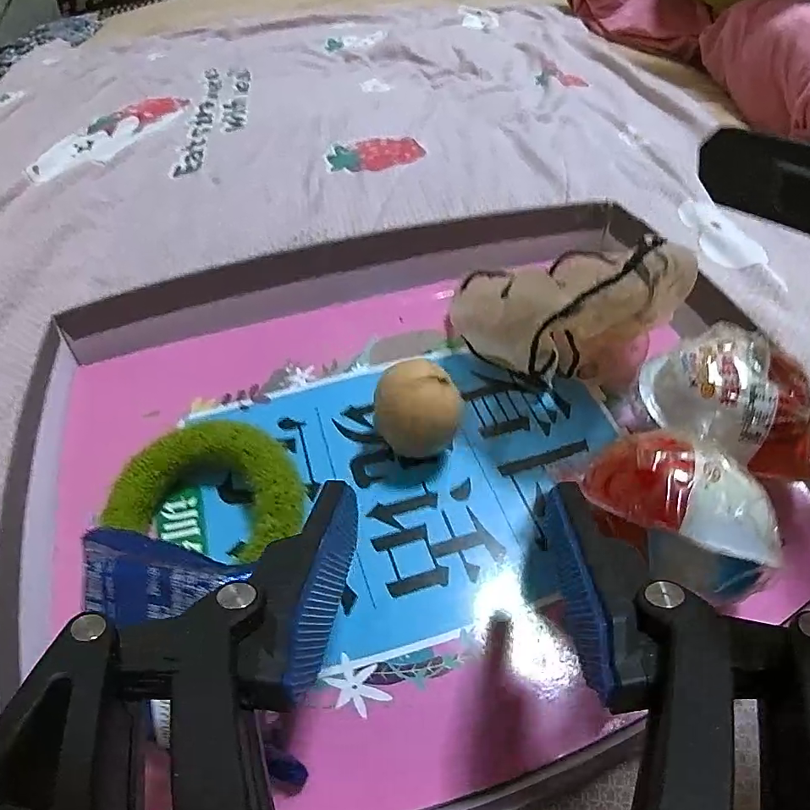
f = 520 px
Operator: Which way, right or left, should the box at (41,389) be shifted to be centred horizontally in the image?
Robot: right
Operator: Is the tan ball more than 1.5 cm wide?
Robot: yep
Operator: Judging by the photo, is the box at (41,389) more to the left or more to the right than the tan ball?
Robot: left
